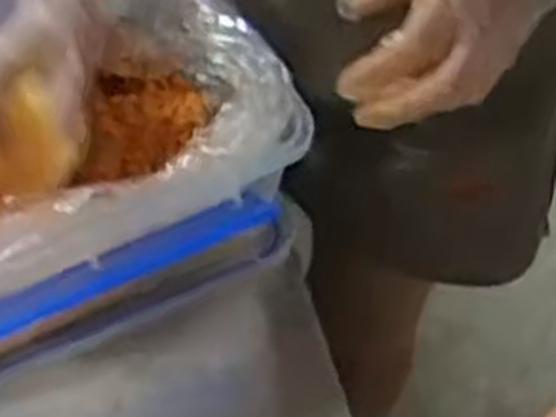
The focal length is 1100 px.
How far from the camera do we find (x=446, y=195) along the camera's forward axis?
916mm

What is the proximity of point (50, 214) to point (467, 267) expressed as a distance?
0.44m

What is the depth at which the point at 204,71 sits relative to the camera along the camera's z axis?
0.77 m

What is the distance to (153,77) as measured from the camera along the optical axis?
31.11 inches

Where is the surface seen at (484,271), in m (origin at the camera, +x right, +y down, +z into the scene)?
(0.175, 0.054, 0.990)

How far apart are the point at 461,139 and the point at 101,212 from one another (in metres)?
0.32

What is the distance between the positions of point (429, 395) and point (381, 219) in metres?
0.67

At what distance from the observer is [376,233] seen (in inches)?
36.97

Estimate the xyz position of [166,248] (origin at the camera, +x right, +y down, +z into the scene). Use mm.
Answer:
(-69, 25, 682)

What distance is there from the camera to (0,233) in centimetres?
65.0

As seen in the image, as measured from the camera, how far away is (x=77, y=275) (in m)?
0.67

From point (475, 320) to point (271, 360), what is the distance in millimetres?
919

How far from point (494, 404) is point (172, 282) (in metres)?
0.85

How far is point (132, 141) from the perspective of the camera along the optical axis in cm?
77.2

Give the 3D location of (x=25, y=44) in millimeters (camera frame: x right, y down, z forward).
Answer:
(-161, -105, 689)

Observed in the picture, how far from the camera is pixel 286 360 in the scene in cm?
78.7

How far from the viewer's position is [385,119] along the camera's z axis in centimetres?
63.6
